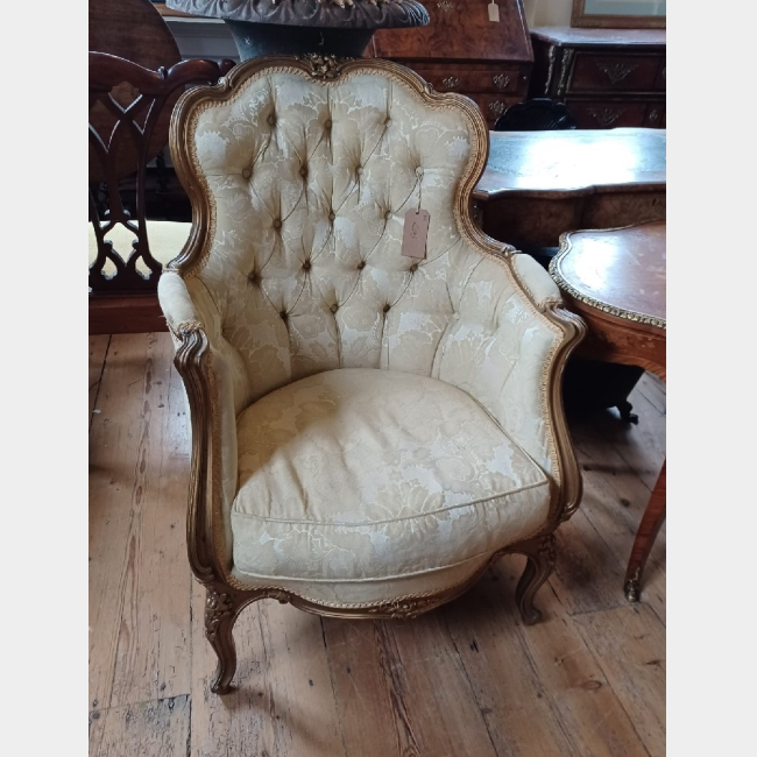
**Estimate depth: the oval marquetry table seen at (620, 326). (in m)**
Relative to the camera, the oval marquetry table seen at (620, 326) sits at a depth of 1.70 metres.

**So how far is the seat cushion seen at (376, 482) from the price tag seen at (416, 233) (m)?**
Taking depth into account, the seat cushion seen at (376, 482) and the price tag seen at (416, 233) are 0.52 metres apart.

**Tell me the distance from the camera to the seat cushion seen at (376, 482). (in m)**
The depth of the seat cushion seen at (376, 482) is 1.55 metres.

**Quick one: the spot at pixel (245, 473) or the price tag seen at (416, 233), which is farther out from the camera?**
Of the price tag seen at (416, 233) and the spot at pixel (245, 473), the one farther from the camera is the price tag seen at (416, 233).

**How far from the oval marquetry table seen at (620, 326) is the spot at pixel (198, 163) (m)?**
In the real scene, the spot at pixel (198, 163) and the oval marquetry table seen at (620, 326) are separated by 0.80 metres, point to point.

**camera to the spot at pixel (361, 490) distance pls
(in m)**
The spot at pixel (361, 490) has a depth from the camera of 1.54 metres.

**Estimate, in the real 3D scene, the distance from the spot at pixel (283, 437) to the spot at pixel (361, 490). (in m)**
The real-world distance between the spot at pixel (283, 437) and the spot at pixel (361, 490) is approximately 0.19 metres.

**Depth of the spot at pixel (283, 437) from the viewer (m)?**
The range from the camera to the spot at pixel (283, 437) is 1.63 metres.

